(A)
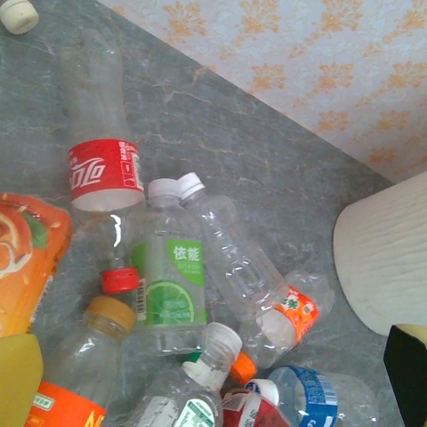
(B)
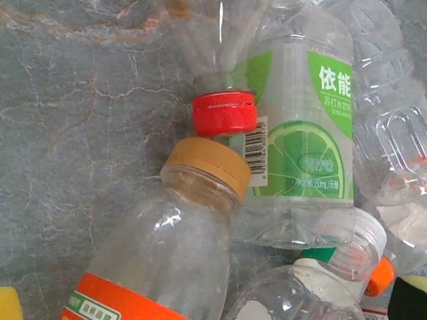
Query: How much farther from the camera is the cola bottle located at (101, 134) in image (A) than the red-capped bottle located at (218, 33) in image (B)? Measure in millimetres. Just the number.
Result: 122
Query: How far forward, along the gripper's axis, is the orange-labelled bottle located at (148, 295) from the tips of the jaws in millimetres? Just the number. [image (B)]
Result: 25
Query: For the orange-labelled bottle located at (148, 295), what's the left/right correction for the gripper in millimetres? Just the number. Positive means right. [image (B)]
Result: -19
